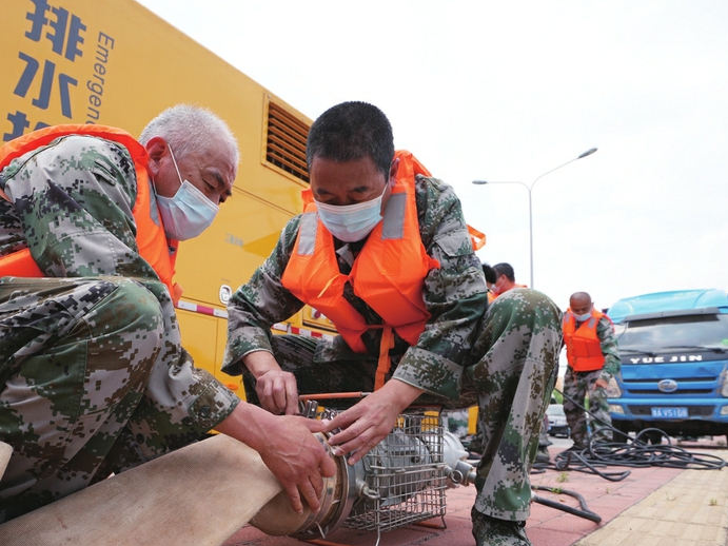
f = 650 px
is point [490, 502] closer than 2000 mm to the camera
yes
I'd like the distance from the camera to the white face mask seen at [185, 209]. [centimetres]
131.5 cm, roughly.
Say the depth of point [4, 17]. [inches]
72.8 in, roughly.
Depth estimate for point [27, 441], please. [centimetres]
The depth is 91.0 cm.
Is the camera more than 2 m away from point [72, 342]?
no
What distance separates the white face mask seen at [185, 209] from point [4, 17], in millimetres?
Estimated: 1032 mm.
